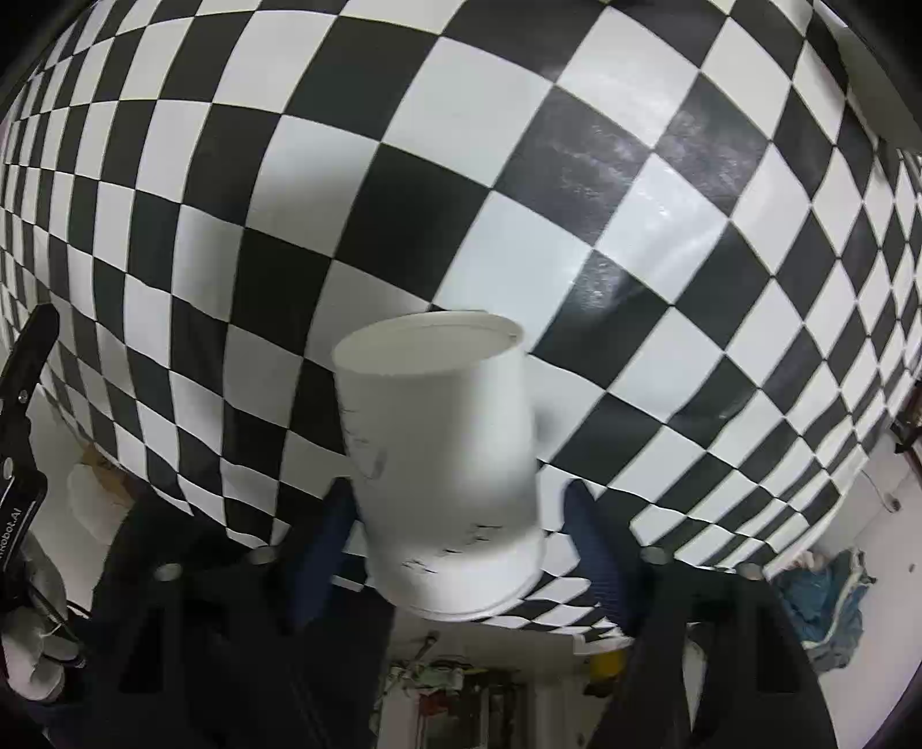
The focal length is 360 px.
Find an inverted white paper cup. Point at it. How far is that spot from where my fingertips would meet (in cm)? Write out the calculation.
Where the fingertips would meet: at (461, 489), depth: about 12.9 cm
Inverted white paper cup: at (441, 456), depth: about 8.2 cm
Forward = object depth - fingertip depth = 8.2 - 12.9 = -4.7 cm
Right of the fingertips: about -0.5 cm
Down from the fingertips: about -2.1 cm
Distance = sqrt(forward^2 + right^2 + down^2) = sqrt((-4.7)^2 + (-0.5)^2 + (-2.1)^2) = 5.2 cm
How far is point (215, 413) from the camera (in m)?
0.14
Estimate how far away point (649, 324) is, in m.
0.11
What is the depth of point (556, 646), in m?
1.47
